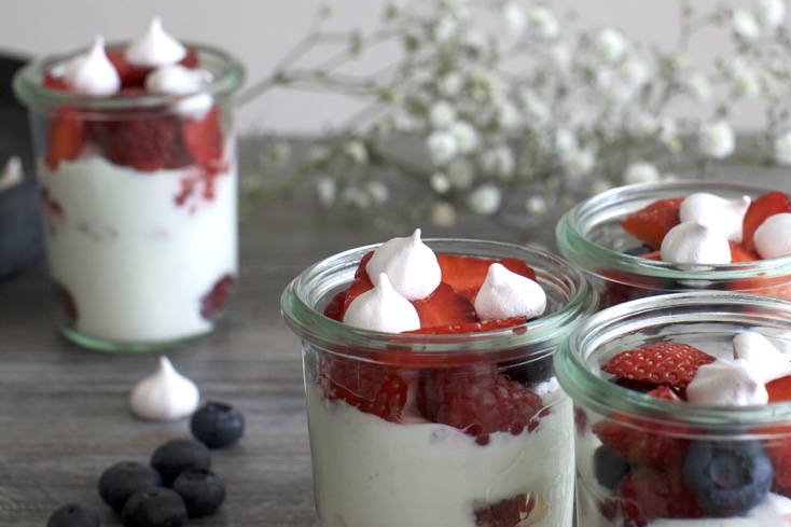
The actual length of the strawberry slice at <657, 365> is close to 2.4 cm.
The distance from the camera to the glass jar rim at <732, 320> is 50.8 cm.
